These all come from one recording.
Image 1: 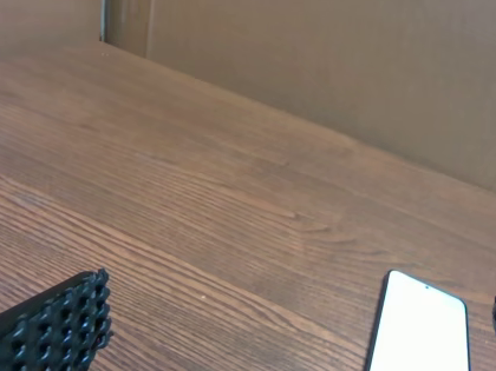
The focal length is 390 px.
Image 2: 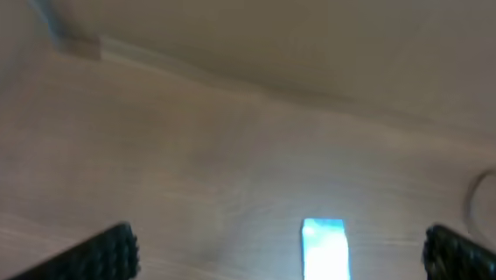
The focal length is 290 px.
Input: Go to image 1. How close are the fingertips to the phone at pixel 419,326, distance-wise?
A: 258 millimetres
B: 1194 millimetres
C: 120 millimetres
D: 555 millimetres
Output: A
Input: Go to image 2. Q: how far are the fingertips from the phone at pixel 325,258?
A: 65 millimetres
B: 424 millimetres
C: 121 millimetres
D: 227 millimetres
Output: B
